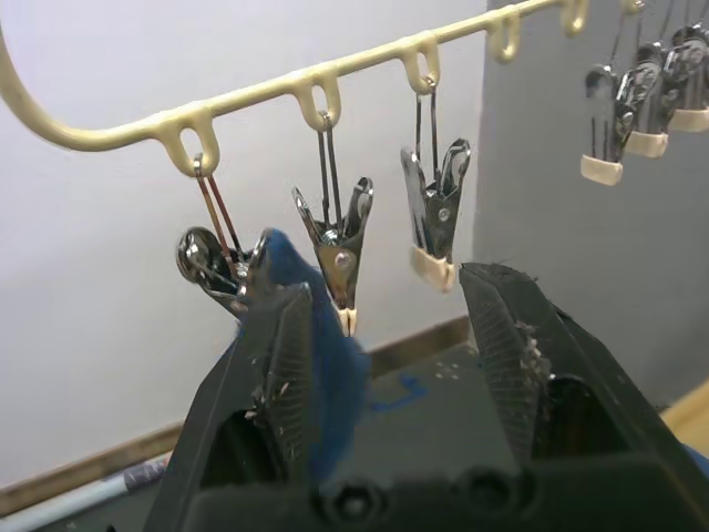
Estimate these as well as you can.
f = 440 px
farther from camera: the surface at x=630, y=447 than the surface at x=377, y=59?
no
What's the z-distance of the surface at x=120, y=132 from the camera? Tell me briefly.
The camera is 0.137 meters from the surface at x=120, y=132.
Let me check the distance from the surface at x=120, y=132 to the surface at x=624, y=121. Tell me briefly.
About 0.218 meters apart.
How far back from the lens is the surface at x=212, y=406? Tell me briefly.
Depth: 0.067 meters.
